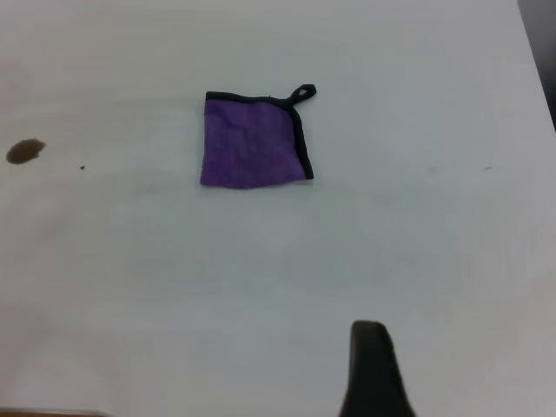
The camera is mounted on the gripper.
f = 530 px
Looking at this photo, is the surface at (123, 22) farther from the camera than the coffee stain at (24, 151)? Answer yes or no.
=> yes
Compute the depth difference, the surface at (360, 29) minus the surface at (446, 240). (Unit: mm) No need to be exact. Just the number.
=> 139
From where the camera sits, does the surface at (65, 57) lie nearer than the surface at (510, 277)? Answer yes or no.
=> no
The surface at (414, 124) and the surface at (173, 314): which of them is farther from the lens?
=> surface at (414, 124)
